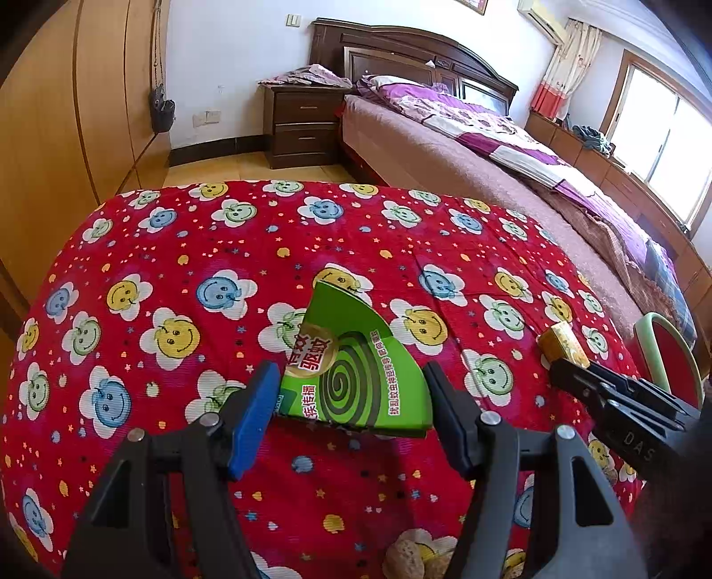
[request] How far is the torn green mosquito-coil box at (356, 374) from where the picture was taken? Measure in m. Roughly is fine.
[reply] 0.11 metres
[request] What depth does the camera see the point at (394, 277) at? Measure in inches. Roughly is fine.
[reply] 7 inches
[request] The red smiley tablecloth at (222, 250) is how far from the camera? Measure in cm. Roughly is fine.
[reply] 18 centimetres
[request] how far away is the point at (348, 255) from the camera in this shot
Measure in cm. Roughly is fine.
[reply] 19 centimetres
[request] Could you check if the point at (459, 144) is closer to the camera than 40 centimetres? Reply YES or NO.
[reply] NO
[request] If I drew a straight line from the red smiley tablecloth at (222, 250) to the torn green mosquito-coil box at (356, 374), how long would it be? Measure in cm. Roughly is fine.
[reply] 13 centimetres
